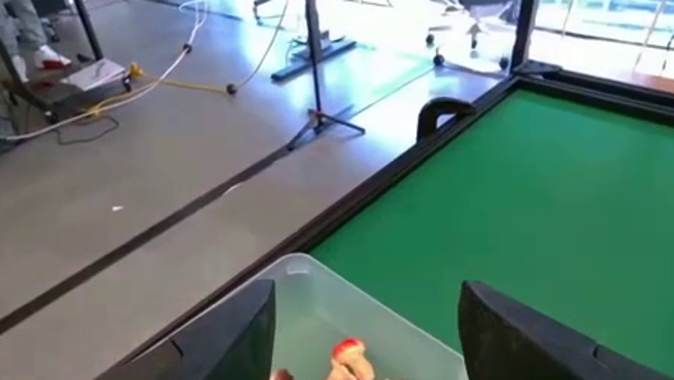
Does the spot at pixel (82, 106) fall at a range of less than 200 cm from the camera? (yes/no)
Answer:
No
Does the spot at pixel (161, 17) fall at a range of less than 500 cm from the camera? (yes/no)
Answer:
Yes
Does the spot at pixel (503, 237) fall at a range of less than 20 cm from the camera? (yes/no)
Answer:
No
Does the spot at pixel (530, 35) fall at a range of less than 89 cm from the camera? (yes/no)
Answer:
No
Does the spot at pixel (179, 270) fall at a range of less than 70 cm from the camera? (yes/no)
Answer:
No
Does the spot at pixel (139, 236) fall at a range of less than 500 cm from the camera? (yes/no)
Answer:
Yes
